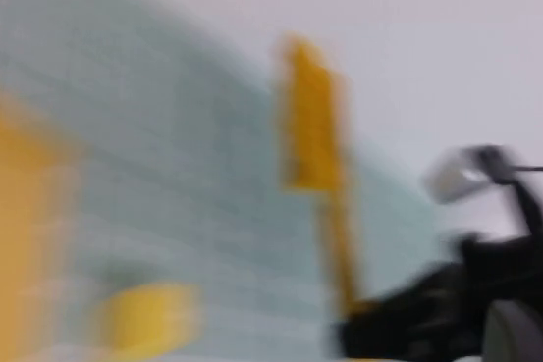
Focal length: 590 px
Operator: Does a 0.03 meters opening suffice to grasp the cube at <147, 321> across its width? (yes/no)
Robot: No
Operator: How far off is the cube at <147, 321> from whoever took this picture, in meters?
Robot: Around 0.454 meters
